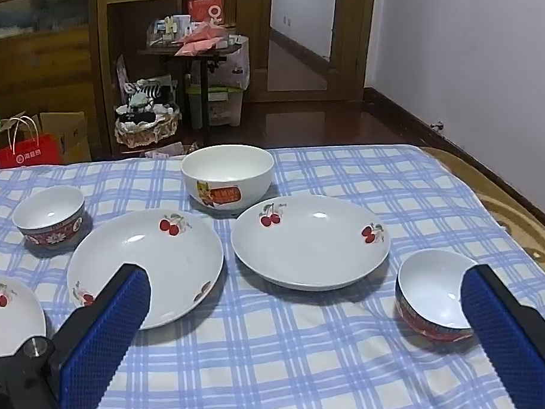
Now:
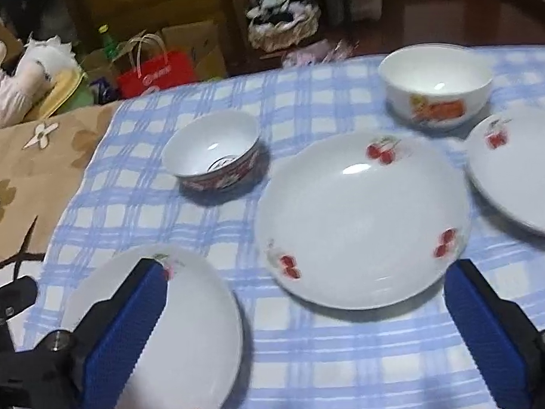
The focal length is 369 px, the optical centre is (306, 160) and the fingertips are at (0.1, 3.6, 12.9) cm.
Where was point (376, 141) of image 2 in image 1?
[166, 217]
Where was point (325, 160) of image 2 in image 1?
[124, 228]
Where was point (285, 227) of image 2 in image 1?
[87, 274]
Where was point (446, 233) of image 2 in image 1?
[205, 285]
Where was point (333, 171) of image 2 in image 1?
[130, 237]
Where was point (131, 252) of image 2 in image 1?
out of view
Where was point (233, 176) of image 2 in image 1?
[59, 235]
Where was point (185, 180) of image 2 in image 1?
[26, 234]
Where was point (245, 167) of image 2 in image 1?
[70, 229]
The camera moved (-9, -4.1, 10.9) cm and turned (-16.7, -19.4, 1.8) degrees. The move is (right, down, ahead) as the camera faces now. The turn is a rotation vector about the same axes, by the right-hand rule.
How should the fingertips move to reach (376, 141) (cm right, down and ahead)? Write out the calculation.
Match in image 1: (166, 217)
Lens distortion: too large to triangulate
Depth by eye ≈ 36.8 cm
Right of the camera = (x - centre x) · depth / focal length = (376 - 306) · 36.8 / 369 = 7.0 cm
Down from the camera = (y - centre y) · depth / focal length = (141 - 160) · 36.8 / 369 = -1.9 cm
From the fingertips = (right, down, depth) - fingertips = (7.0, -1.9, 36.8) - (0.1, 3.6, 12.9) = (6.9, -5.5, 23.9) cm
Would closing now pinch that exact spot? no
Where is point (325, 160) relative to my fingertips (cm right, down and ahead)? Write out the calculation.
Match in image 1: (124, 228)
Lens distortion: too large to triangulate
Depth by eye ≈ 37.1 cm
Right of the camera = (x - centre x) · depth / focal length = (325 - 306) · 37.1 / 369 = 1.9 cm
Down from the camera = (y - centre y) · depth / focal length = (160 - 160) · 37.1 / 369 = 0.0 cm
From the fingertips = (right, down, depth) - fingertips = (1.9, 0.0, 37.1) - (0.1, 3.6, 12.9) = (1.8, -3.6, 24.2) cm
Would closing now pinch that exact spot? no
